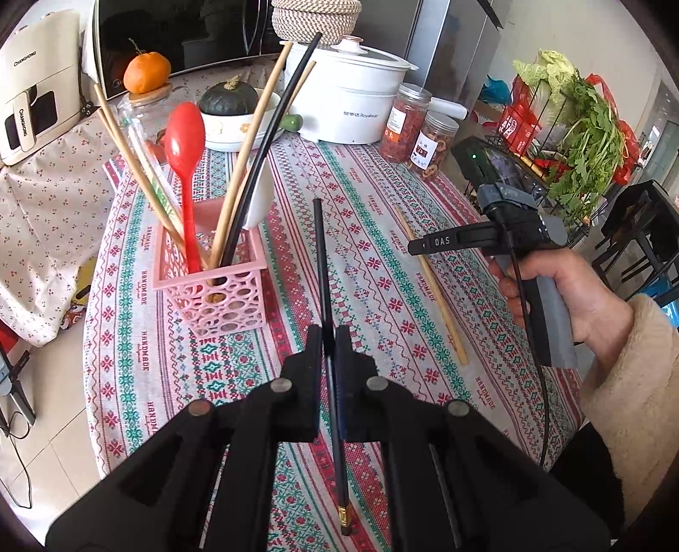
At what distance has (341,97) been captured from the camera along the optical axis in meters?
0.35

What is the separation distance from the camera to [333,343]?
12.1 cm

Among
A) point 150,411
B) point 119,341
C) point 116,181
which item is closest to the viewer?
point 150,411

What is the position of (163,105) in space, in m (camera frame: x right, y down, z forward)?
(-0.272, -0.264, 0.276)

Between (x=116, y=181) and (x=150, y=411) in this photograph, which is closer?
(x=150, y=411)

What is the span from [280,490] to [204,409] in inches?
6.32

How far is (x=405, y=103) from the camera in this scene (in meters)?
0.35

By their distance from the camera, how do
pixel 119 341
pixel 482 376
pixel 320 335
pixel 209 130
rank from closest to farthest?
1. pixel 320 335
2. pixel 119 341
3. pixel 482 376
4. pixel 209 130

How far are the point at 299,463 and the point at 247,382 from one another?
8.1 cm

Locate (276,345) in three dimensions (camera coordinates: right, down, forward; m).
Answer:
(-0.056, 0.062, 0.226)

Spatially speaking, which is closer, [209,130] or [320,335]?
[320,335]

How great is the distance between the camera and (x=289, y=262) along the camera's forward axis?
0.28 metres

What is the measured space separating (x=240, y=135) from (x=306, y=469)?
0.43 m

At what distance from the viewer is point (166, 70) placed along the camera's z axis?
241 mm

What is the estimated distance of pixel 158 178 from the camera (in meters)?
0.14

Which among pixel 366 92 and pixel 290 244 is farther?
pixel 366 92

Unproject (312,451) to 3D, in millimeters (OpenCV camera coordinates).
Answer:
(-20, 143, 178)

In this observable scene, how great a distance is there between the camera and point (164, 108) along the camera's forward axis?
0.28 meters

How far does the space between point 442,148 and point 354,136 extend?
153 millimetres

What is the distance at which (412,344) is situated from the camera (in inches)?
9.84

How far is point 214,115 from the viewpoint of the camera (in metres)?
0.31

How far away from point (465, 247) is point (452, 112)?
1.603 ft

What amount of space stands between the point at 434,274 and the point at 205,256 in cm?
25.2
